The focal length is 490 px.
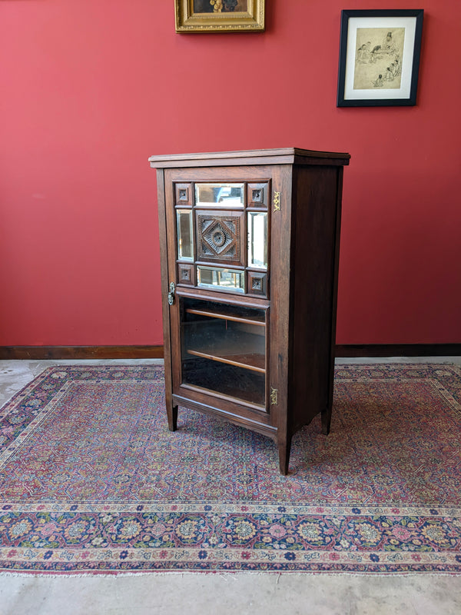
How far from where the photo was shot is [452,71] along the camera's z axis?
9.75 ft

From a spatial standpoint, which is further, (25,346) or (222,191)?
(25,346)

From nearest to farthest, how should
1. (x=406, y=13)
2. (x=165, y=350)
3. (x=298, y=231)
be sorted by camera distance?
(x=298, y=231)
(x=165, y=350)
(x=406, y=13)

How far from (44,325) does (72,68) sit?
1688mm

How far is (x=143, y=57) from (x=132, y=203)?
0.88 metres

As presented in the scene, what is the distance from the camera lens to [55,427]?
2529mm

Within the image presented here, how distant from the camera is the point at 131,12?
2.95 meters

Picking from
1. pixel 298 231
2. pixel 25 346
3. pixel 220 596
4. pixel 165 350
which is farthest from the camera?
pixel 25 346

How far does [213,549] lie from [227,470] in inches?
18.5

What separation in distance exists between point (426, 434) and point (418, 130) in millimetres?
1851

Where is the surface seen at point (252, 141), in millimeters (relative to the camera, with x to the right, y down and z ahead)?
(138, -1041, 3088)

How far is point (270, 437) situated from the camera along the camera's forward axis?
216 cm

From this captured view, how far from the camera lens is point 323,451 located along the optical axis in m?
2.29

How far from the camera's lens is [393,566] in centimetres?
161

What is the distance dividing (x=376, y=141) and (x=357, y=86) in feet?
1.13

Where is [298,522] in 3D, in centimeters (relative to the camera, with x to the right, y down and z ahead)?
(25, 79, 181)

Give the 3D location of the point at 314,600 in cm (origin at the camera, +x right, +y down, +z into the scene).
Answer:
(26, 89, 150)

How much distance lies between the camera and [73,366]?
3320 mm

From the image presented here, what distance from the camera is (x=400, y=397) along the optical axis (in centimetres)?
279

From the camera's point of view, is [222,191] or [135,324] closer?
[222,191]

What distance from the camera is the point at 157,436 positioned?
2432 mm

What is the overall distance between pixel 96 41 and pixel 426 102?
205 centimetres
